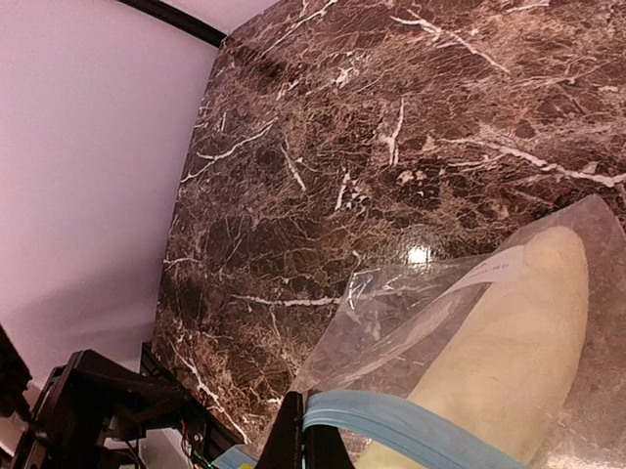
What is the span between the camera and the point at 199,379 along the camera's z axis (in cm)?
45.7

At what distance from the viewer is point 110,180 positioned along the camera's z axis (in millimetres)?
577

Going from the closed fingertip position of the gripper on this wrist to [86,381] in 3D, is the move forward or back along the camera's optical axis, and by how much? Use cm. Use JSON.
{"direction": "forward", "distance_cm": 8.3}

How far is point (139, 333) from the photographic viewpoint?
0.630 m

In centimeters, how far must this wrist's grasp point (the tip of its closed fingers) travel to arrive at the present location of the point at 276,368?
27.3

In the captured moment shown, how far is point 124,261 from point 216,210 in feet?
0.869

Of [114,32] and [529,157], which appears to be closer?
[529,157]

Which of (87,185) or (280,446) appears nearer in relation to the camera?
(280,446)

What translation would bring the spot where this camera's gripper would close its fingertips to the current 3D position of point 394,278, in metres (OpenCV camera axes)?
(0.075, -0.016, 0.176)

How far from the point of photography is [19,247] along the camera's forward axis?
0.455 metres

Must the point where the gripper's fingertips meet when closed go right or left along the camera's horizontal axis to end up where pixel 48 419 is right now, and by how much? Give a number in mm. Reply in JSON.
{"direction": "left", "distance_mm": 151}

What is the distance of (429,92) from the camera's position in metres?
0.275

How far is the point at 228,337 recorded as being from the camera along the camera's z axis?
420 mm

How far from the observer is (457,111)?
25.3cm

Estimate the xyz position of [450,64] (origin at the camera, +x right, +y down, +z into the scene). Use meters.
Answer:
(0.135, -0.157, 0.262)

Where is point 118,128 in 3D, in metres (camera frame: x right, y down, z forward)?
(-0.374, -0.215, 0.582)

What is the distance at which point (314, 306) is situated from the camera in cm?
32.7

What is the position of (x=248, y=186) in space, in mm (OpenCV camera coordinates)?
(-75, -67, 450)

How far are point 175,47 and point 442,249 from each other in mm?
719

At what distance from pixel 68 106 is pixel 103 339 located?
1.541 feet

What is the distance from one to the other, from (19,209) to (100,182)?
0.173 m

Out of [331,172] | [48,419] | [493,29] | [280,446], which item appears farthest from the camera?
[331,172]

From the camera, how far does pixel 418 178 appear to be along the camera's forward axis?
0.890ft

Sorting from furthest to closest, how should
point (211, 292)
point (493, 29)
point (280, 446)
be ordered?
point (211, 292)
point (493, 29)
point (280, 446)

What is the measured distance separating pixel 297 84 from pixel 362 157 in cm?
17.3

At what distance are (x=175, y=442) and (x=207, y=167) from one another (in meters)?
0.491

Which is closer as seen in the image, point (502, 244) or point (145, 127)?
point (502, 244)
